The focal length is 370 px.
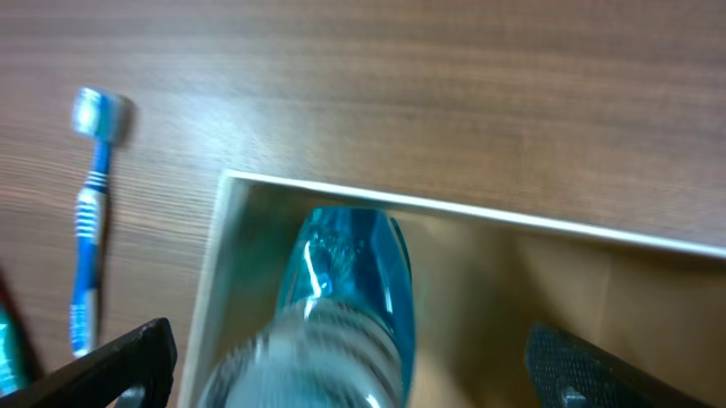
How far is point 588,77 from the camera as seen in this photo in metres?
0.216

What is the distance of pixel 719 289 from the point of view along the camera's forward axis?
198 millimetres

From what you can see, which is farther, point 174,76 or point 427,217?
point 174,76

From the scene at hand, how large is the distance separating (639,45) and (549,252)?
132 mm

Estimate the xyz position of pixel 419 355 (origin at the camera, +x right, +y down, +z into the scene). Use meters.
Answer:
(0.036, 0.091, 0.219)

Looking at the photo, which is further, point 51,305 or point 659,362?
point 51,305

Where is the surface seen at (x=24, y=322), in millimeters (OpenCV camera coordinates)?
(-245, 88, 266)

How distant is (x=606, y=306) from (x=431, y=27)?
19.6cm

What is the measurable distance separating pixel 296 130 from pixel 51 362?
0.241m

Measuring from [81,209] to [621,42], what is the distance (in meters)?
0.360

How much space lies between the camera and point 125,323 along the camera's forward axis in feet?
0.831

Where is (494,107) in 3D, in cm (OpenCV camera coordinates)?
(8.2, -5.8, 22.4)

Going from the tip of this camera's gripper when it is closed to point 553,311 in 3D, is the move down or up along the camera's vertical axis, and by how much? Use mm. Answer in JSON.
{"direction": "down", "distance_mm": 27}

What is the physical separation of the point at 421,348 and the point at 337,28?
0.690 ft

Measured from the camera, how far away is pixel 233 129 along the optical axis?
250mm

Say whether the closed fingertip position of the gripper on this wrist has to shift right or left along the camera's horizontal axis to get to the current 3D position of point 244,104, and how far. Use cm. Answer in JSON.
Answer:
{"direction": "left", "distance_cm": 7.8}

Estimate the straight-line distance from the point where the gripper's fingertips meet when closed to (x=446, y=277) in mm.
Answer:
136

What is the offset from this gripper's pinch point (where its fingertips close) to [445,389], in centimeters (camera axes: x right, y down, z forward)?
(5.1, 7.5, 12.1)

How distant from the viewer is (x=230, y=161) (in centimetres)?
24.9

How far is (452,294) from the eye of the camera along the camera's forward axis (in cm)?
21.9

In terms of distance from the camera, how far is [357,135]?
0.774 ft

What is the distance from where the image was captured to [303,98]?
243 millimetres

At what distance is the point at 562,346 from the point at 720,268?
7.58 inches

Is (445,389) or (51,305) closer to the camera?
(445,389)

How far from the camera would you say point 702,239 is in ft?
0.659
